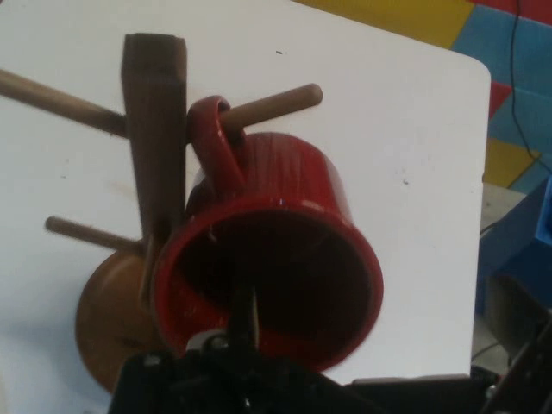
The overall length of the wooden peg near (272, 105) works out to 45 millimeters.
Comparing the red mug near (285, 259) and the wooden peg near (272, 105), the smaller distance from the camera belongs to the wooden peg.
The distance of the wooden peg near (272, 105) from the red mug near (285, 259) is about 118 millimeters.
